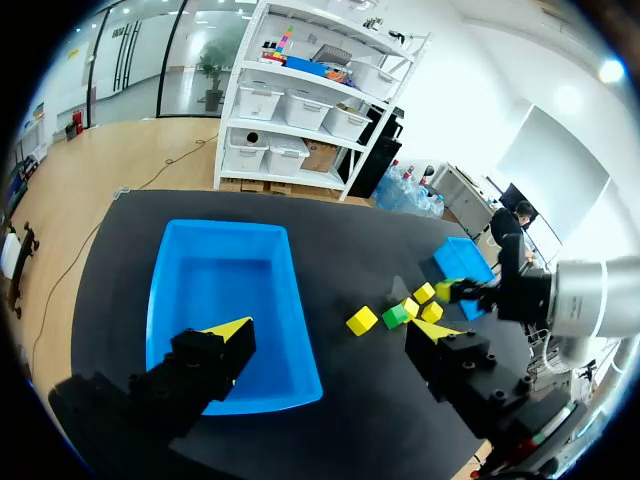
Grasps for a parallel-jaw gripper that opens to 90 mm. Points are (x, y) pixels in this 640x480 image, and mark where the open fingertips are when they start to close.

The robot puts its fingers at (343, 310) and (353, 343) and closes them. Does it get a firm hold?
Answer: No

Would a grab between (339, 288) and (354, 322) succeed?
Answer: No

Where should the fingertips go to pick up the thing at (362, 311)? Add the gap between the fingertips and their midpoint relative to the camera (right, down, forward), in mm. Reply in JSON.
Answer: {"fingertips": [[348, 311], [370, 334]], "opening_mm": 52, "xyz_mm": [46, 122, 311]}

